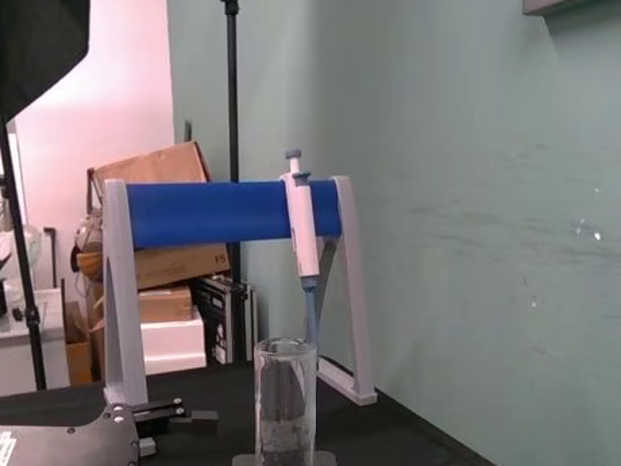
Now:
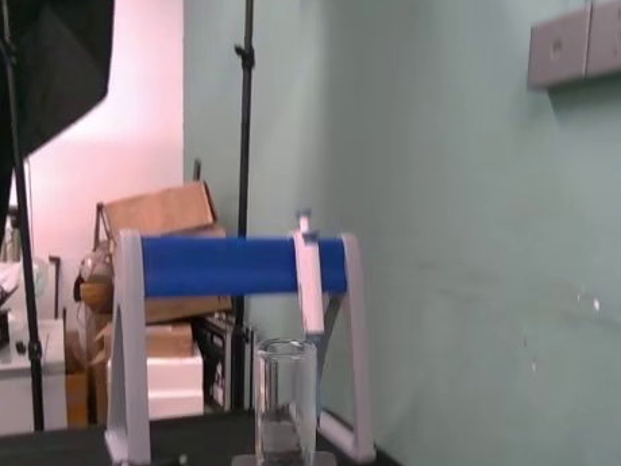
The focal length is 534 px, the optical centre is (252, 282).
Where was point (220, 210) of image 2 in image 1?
[213, 169]
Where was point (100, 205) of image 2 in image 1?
[91, 171]
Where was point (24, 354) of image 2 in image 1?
[22, 321]
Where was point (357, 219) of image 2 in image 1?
[351, 168]
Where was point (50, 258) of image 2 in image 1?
[45, 229]
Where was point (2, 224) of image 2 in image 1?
out of view
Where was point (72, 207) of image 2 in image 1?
[63, 176]
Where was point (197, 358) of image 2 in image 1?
[198, 320]
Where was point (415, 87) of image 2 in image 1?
[405, 24]
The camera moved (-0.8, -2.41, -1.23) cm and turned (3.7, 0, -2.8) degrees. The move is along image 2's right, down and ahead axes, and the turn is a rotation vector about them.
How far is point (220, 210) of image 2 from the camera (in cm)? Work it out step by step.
In image 1: (213, 169)
Lens distortion: small
With the camera's turn undone = (213, 169) rotated by (-3.7, 0, 2.8) degrees = (218, 203)
Parallax in y = 203 - 210 = -7 px, too small to triangulate
Depth by eye ≈ 218.6 cm
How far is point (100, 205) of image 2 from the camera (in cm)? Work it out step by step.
In image 1: (91, 171)
Lens distortion: small
With the camera's turn undone = (91, 171) rotated by (-3.7, 0, 2.8) degrees = (98, 199)
Parallax in y = 199 - 205 = -6 px, too small to triangulate
Depth by eye ≈ 184.7 cm
